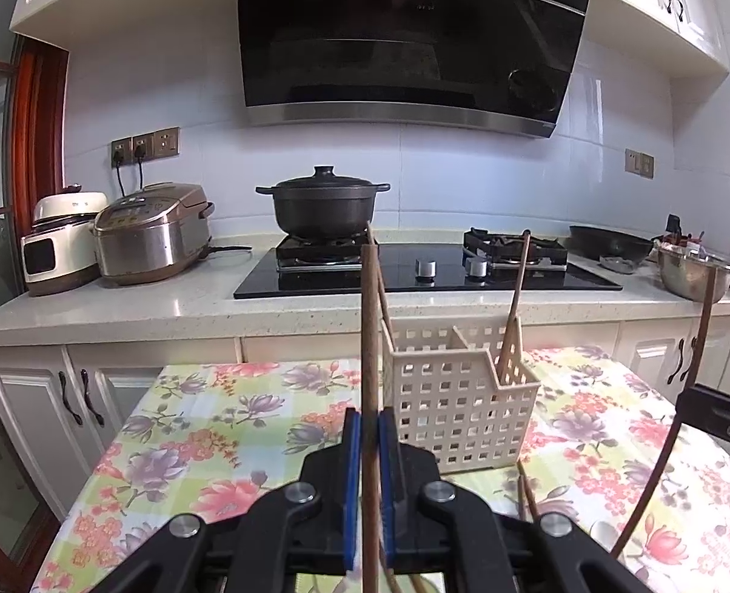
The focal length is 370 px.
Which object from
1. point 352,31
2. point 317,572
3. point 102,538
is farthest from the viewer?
point 352,31

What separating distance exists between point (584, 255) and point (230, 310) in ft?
3.434

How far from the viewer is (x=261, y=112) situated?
2.985ft

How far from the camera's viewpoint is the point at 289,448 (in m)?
0.396

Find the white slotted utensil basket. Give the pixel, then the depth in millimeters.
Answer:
(463, 415), 325 millimeters

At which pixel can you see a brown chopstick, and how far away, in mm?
(370, 324), 123 mm

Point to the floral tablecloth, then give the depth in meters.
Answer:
(202, 451), 0.383 meters

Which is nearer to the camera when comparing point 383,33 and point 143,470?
point 143,470

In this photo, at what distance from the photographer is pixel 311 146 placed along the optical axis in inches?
41.13

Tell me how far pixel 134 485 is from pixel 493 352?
426 mm

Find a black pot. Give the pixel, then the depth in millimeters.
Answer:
(322, 208), 744 millimeters

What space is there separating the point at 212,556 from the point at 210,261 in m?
0.970

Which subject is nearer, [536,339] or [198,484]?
[198,484]

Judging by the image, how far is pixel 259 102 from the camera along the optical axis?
0.884 meters

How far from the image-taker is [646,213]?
1.189 metres

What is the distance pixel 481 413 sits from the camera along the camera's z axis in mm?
324

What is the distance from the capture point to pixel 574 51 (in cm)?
77.4

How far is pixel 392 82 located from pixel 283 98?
28.9cm

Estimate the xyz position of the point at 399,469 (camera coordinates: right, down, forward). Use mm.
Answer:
(9, 44, 88)

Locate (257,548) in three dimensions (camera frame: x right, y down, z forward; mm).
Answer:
(-21, 48, 58)

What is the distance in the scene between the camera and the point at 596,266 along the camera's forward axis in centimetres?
89.4
